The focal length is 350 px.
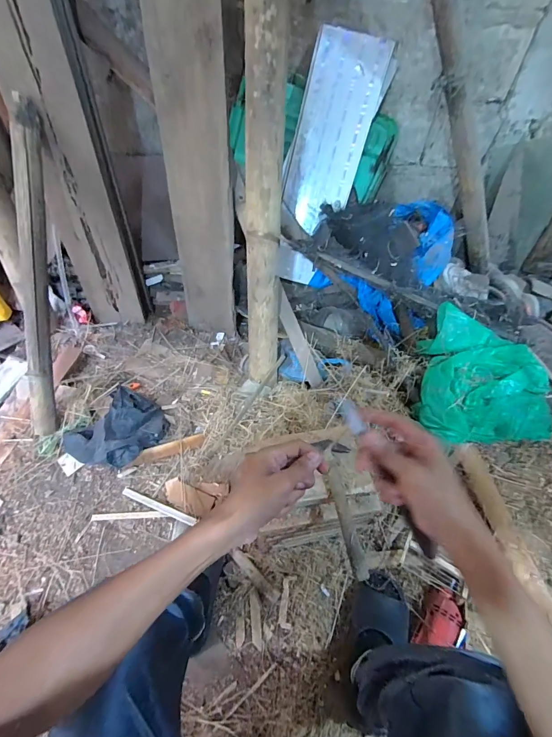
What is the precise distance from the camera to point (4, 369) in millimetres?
1059

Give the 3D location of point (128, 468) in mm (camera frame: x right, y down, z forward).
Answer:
(-381, 260, 877)

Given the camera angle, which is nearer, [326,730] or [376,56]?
[326,730]

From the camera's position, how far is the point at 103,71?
114.5 centimetres

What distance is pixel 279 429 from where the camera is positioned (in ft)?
2.915

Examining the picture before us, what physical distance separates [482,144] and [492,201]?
0.192 meters

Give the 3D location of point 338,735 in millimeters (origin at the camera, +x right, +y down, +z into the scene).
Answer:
(110, 655, 600)

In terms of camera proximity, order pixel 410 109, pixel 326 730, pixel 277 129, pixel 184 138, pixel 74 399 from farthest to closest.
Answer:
1. pixel 410 109
2. pixel 74 399
3. pixel 184 138
4. pixel 277 129
5. pixel 326 730

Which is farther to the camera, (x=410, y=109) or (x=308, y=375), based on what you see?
(x=410, y=109)

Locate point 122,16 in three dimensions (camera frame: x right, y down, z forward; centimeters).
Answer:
(-43.8, -99.8, 102.6)

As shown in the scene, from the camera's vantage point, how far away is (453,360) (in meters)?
0.919

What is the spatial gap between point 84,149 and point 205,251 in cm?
38.7

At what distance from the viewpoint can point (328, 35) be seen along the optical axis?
1.031 metres

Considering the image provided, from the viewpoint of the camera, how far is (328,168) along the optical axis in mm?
1142

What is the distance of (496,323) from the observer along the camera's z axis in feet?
3.241

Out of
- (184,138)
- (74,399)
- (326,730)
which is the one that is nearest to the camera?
(326,730)

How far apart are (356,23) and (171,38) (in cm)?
55.3

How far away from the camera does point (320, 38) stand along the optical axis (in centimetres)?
103.5

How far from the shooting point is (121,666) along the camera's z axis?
30.5 cm

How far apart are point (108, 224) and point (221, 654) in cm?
114.0

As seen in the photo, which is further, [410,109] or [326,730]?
[410,109]

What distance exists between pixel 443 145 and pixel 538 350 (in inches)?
29.58

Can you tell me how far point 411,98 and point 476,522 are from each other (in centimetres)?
132.0
